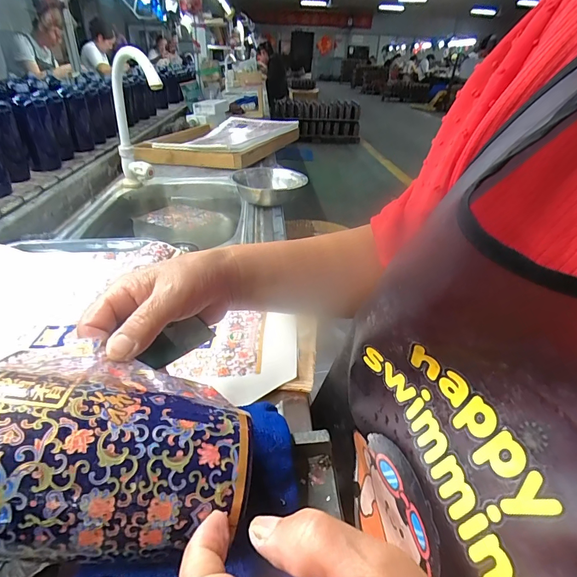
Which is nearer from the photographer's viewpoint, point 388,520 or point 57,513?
point 57,513

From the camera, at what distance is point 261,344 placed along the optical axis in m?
0.407

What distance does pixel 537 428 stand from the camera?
161mm

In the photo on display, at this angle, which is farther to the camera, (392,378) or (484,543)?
(392,378)

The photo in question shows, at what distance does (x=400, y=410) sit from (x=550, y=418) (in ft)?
0.285

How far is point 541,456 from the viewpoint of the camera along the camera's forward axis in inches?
6.20

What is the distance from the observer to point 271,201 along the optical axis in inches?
30.61

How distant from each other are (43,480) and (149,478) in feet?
0.142

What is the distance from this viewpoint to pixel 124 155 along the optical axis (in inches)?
35.94

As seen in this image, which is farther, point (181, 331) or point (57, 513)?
point (181, 331)

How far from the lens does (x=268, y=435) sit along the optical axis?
0.260 m

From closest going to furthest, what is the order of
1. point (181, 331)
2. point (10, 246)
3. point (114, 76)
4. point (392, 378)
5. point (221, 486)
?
1. point (221, 486)
2. point (392, 378)
3. point (181, 331)
4. point (10, 246)
5. point (114, 76)

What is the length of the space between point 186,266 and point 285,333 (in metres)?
0.170

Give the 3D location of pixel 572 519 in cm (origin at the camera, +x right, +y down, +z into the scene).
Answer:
(10.6, 8.6, 14.1)

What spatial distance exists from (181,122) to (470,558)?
1677 millimetres

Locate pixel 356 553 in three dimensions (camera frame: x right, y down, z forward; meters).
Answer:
(0.026, 0.100, 0.143)

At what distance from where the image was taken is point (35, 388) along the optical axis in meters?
0.187

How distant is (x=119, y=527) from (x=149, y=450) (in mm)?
33

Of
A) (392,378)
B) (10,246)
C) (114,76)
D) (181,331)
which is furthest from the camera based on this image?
(114,76)

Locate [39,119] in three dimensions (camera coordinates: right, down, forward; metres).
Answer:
(-0.626, -0.425, 0.956)

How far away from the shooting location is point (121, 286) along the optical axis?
27.3 centimetres

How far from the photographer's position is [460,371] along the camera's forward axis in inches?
7.50

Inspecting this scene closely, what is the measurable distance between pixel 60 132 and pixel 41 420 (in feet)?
3.709
